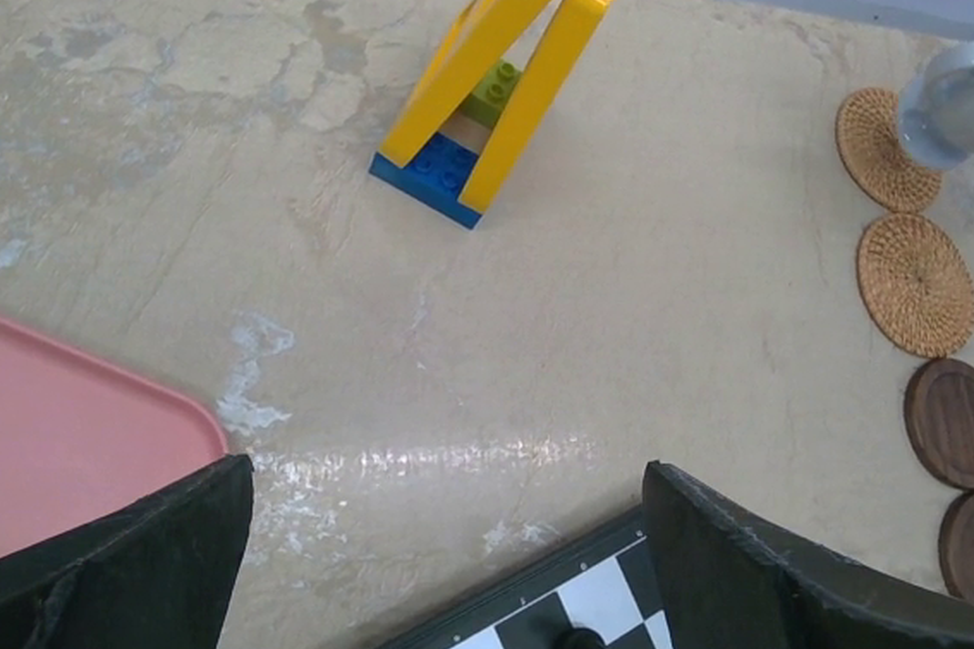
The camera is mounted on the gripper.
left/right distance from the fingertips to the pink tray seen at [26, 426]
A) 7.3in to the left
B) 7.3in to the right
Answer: A
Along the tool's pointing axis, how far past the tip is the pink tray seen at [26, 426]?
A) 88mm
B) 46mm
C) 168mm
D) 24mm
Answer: A
